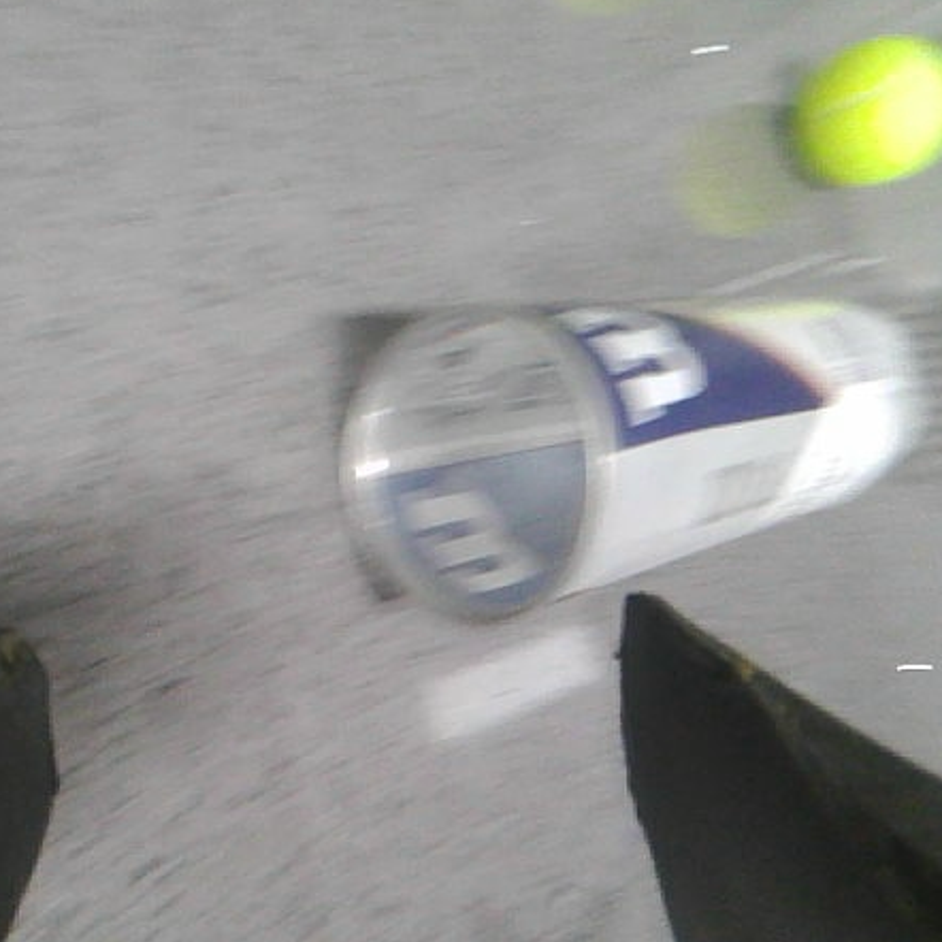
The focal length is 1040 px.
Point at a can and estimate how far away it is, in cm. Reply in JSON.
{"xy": [599, 463], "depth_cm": 21.7}
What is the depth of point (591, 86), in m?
0.383
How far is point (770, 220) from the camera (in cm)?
45.9
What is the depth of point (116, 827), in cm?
20.8
